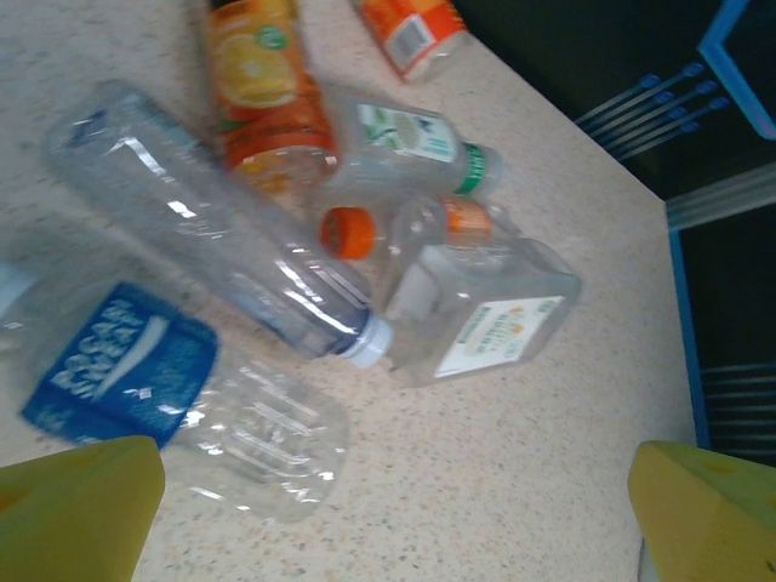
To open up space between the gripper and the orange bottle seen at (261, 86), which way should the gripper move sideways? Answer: Right.
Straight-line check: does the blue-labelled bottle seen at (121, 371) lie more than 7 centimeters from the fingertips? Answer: Yes.
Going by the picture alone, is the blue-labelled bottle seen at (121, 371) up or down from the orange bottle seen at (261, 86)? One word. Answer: Down.
